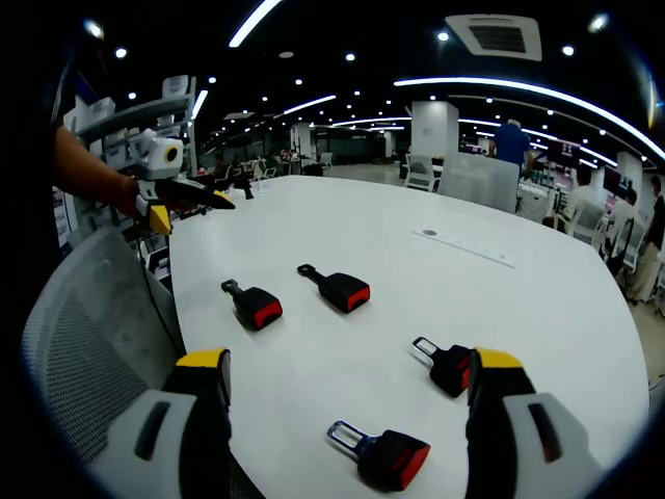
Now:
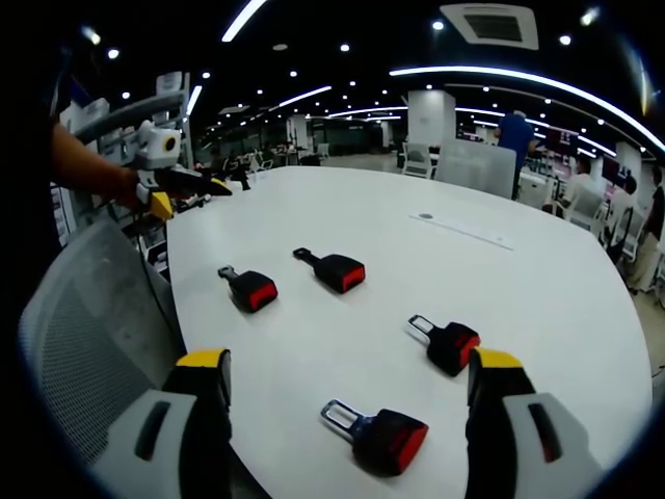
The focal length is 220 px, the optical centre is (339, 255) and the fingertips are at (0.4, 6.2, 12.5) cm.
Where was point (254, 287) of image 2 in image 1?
[259, 305]
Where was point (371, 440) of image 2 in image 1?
[376, 459]
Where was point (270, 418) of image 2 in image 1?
[276, 434]
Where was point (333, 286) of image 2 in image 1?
[337, 305]
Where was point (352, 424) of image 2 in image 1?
[358, 444]
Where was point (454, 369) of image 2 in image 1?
[456, 390]
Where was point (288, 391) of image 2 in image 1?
[293, 409]
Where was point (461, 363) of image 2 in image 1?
[463, 385]
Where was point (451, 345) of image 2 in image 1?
[454, 368]
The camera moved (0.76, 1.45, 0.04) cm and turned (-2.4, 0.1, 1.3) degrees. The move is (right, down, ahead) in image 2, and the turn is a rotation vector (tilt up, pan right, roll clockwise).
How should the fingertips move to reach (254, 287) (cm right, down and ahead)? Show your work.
Match in image 1: (259, 305)
Lens distortion: too large to triangulate
Depth by eye ~ 27.2 cm
Right of the camera ~ -11.3 cm
Down from the camera ~ 4.2 cm
From the fingertips = (right, down, depth) - fingertips = (-11.3, 4.2, 27.2) - (0.4, 6.2, 12.5) = (-11.7, -2.0, 14.7) cm
Would the fingertips close on that exact spot? no
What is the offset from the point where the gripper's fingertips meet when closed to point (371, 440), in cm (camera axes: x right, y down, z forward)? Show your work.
Match in image 1: (376, 459)
Lens distortion: too large to triangulate
Depth by eye ~ 11.5 cm
Right of the camera ~ 2.3 cm
Down from the camera ~ 13.4 cm
From the fingertips = (right, down, depth) - fingertips = (2.3, 13.4, 11.5) - (0.4, 6.2, 12.5) = (1.9, 7.2, -1.0) cm
Would the fingertips close on that exact spot? no
